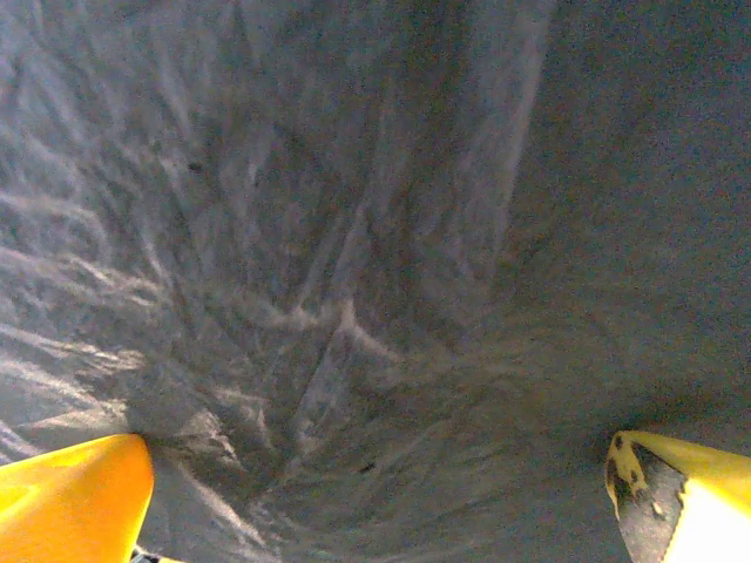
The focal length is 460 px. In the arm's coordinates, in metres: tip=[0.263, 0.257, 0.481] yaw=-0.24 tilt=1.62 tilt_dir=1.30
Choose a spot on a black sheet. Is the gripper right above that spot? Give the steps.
Black sheet: at (376, 259)
Where the gripper would land: (377, 456)
Error right in the picture ≈ 0.026 m
Error up in the picture ≈ -0.004 m
Picture right, in the arm's axes = (cos(yaw), sin(yaw)) = (cos(-0.24), sin(-0.24)) = (0.971, -0.238)
Picture up, in the arm's axes = (-sin(yaw), cos(yaw)) = (0.238, 0.971)
Move = error right × picture right + error up × picture up = 0.026 × (0.971, -0.238) + (-0.004) × (0.238, 0.971) = (0.024, -0.010) m
New position = tip + move = (0.263, 0.257) + (0.024, -0.010) = (0.287, 0.247) m
Distance to move = √(0.024² + (-0.010)²) = 0.026 m
Lined up (within 0.02 m)? 0.026 ≥ 0.02, so no
